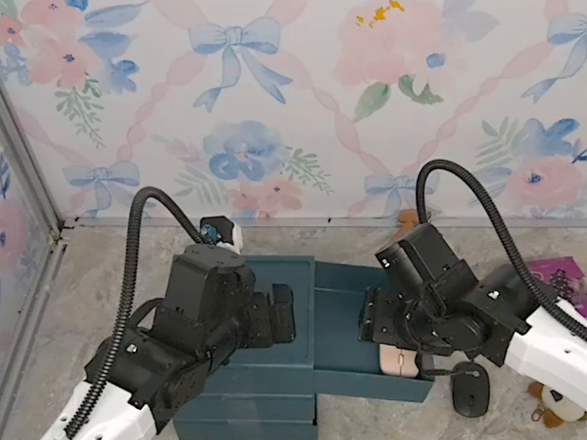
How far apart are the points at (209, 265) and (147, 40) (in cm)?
58.2
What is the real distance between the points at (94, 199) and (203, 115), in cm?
31.2
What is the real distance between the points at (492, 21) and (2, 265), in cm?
91.1
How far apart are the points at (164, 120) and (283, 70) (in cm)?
23.2
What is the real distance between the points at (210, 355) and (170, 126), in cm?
64.9
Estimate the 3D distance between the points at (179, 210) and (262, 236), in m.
0.591
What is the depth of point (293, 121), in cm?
110.4
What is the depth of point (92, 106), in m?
1.072
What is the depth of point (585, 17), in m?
0.960
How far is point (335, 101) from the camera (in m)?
1.073
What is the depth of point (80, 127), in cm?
110.7
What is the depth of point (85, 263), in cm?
117.9
